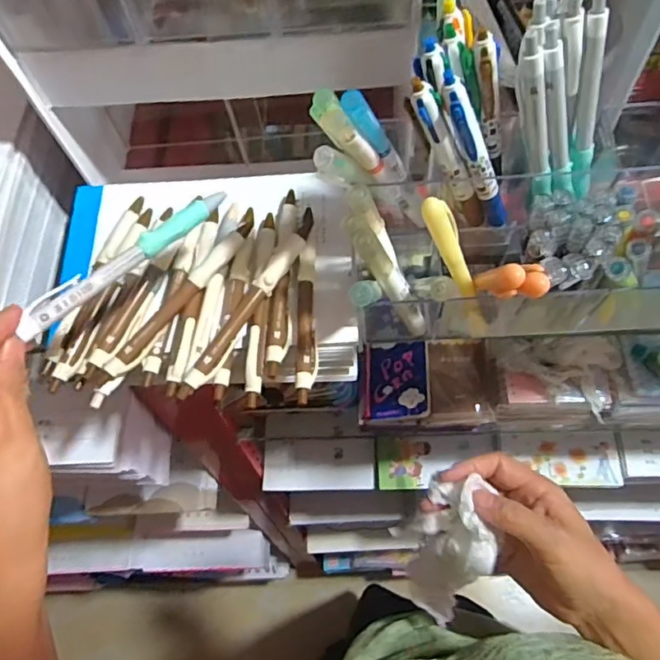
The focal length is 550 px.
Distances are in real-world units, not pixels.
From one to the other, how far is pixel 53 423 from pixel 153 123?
27.9 cm

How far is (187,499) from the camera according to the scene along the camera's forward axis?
0.682m

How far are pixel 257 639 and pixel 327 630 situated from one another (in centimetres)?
16.5

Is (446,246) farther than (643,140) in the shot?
No

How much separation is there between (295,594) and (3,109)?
1183mm

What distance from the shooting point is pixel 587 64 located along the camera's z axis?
11.78 inches

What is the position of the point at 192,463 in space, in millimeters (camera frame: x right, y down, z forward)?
(-167, 164, 678)

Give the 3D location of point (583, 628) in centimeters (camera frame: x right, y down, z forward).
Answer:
(17.3, 20.3, 35.6)

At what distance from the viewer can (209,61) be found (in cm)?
35.7

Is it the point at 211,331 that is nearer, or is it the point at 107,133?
the point at 211,331

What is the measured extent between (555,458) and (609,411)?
182mm

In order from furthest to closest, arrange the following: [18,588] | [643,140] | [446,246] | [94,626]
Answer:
[94,626], [643,140], [446,246], [18,588]

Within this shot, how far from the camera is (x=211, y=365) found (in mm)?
349

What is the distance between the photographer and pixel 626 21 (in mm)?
413

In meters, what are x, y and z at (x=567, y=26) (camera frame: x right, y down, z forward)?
(0.120, -0.153, 0.284)

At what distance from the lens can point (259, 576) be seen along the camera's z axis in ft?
3.835

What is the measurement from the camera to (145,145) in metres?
0.510

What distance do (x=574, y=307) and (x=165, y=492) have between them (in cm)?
52.5

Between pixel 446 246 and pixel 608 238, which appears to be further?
pixel 446 246

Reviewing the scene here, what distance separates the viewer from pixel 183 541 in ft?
3.163

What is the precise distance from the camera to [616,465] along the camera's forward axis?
66.0 centimetres

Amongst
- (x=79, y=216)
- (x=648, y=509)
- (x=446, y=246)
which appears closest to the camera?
(x=446, y=246)

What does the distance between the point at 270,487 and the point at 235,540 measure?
0.334m
